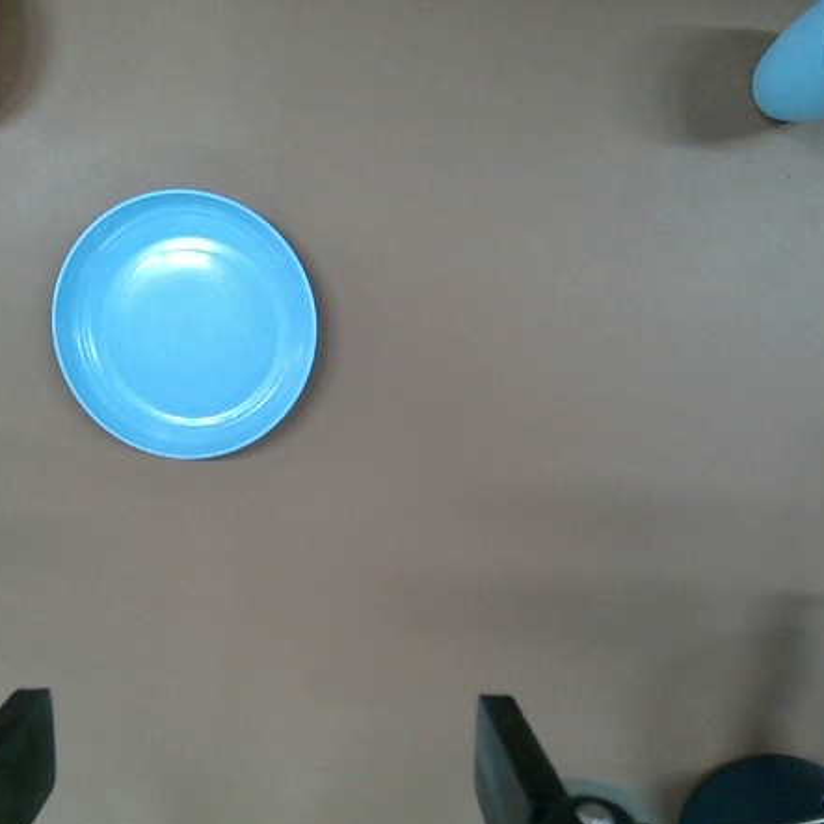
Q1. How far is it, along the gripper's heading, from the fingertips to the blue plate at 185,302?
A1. 40.3 cm in the pointing direction.

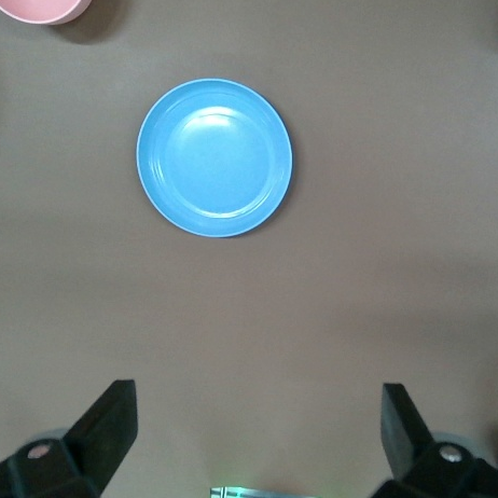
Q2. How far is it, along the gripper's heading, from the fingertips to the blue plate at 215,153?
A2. 39.9 cm in the pointing direction.

